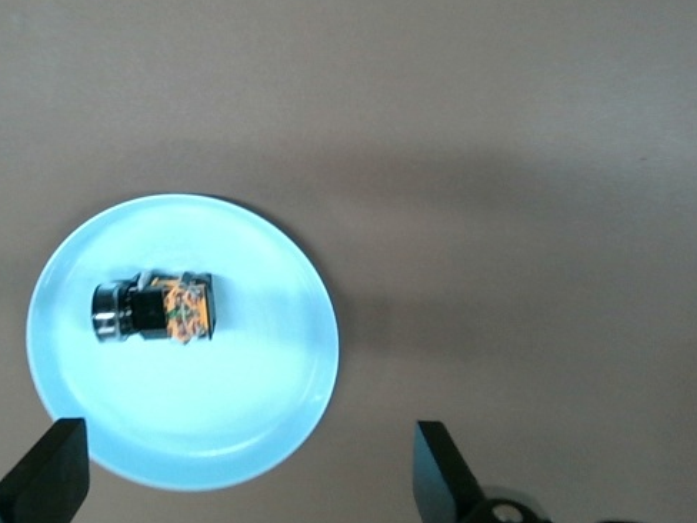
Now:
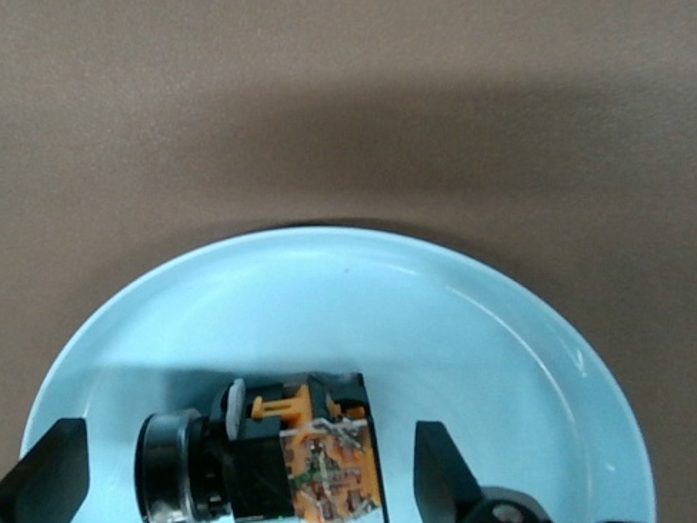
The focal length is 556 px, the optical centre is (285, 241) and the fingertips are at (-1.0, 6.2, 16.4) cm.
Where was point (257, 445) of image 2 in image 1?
[151, 294]
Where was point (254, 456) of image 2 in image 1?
[150, 300]
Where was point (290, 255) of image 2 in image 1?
[184, 210]
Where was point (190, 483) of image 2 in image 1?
[118, 314]
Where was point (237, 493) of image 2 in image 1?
[140, 317]
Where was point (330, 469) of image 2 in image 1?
[186, 309]
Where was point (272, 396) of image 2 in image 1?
[164, 278]
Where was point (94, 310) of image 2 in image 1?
[77, 230]
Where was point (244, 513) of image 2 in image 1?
[143, 327]
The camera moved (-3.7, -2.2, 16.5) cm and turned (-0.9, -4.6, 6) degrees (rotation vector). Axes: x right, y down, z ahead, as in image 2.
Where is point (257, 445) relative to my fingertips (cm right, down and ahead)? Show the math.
In image 1: (151, 294)
Lens distortion: small
With the camera's turn undone = (151, 294) rotated by (0.9, 4.6, -6) degrees = (203, 296)
Disparity in y = 296 - 445 = -149 px
Pixels from centre = 296 - 241 = 55 px
Depth = (focal length * move down - pixels from centre * move ahead) / disparity = (556 * (-2.2) - 55 * 16.5) / (-149) = (-1223.2 - 907.5) / (-149) = -2130.7 / (-149) = 14.3 cm
Right of the camera = (x - centre x) * depth / focal length = (257 - 285) * 14.3 / 556 = -0.7 cm
Down from the camera = (y - centre y) * depth / focal length = (445 - 241) * 14.3 / 556 = 5.2 cm
Offset = (right, down, depth) - fingertips = (-0.7, 5.2, 14.3) - (-1.0, 6.2, 16.4) = (0.3, -1.0, -2.1) cm
Would closing now pinch that exact spot? maybe
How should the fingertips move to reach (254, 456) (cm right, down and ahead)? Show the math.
In image 1: (150, 300)
Lens distortion: small
With the camera's turn undone = (150, 300) rotated by (0.9, 4.6, -6) degrees = (203, 302)
Disparity in y = 302 - 456 = -154 px
Pixels from centre = 302 - 241 = 61 px
Depth = (focal length * move down - pixels from centre * move ahead) / disparity = (556 * (-2.2) - 61 * 16.5) / (-154) = (-1223.2 - 1006.5) / (-154) = -2229.7 / (-154) = 14.5 cm
Right of the camera = (x - centre x) * depth / focal length = (254 - 285) * 14.5 / 556 = -0.8 cm
Down from the camera = (y - centre y) * depth / focal length = (456 - 241) * 14.5 / 556 = 5.6 cm
Offset = (right, down, depth) - fingertips = (-0.8, 5.6, 14.5) - (-1.0, 6.2, 16.4) = (0.2, -0.6, -1.9) cm
Would closing now pinch that exact spot? yes
